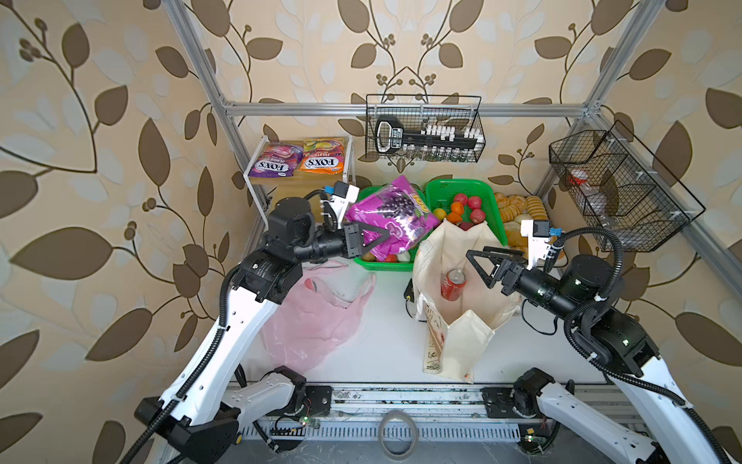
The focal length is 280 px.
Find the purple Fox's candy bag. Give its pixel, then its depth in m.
(273, 160), 0.844 m
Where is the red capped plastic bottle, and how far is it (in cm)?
(579, 177), 81.7 cm
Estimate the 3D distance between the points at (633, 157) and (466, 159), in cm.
42.4
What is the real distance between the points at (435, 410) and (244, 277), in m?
0.608
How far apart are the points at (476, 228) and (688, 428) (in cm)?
49.6
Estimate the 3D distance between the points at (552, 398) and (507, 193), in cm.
80.8
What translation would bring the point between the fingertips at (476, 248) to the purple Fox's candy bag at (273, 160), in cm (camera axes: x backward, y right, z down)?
-25.8, -51.9, -24.5
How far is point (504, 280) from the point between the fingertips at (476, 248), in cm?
8.1
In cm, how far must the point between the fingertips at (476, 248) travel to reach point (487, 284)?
9.7
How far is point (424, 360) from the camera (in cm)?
81.9
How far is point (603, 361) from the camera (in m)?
0.413
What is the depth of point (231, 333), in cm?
40.7
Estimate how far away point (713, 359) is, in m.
0.589
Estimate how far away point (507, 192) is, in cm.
121.1
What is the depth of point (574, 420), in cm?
56.1
